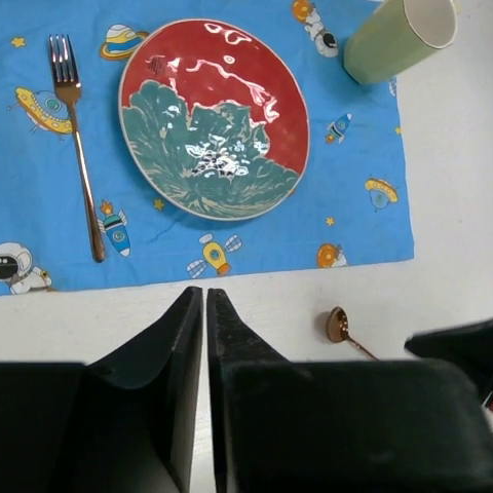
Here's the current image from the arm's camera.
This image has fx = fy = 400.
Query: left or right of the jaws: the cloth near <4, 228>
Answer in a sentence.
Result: In this image, the cloth near <4, 228> sits on the gripper's left.
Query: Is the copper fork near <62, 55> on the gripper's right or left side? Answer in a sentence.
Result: To reach the copper fork near <62, 55>, the hand has to go left.
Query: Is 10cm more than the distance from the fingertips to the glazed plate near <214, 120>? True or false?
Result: False.
